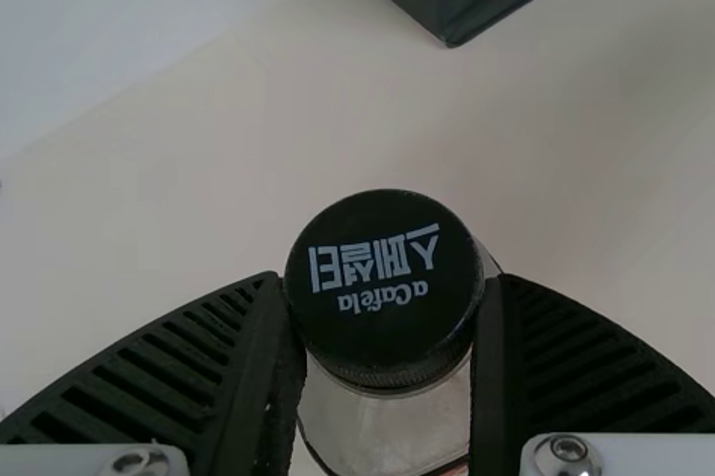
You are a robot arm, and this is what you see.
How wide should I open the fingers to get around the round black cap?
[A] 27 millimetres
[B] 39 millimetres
B
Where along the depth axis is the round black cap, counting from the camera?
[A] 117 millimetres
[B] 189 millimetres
A
